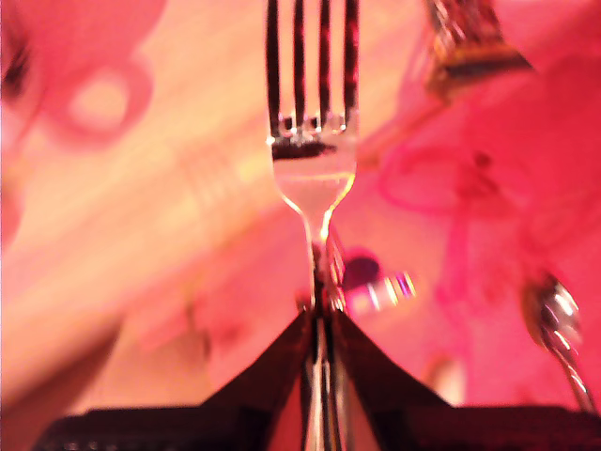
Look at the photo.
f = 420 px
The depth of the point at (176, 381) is 0.33 m.
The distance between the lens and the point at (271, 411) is 0.08 m.
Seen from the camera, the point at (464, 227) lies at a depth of 0.37 m.
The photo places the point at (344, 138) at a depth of 0.13 m.
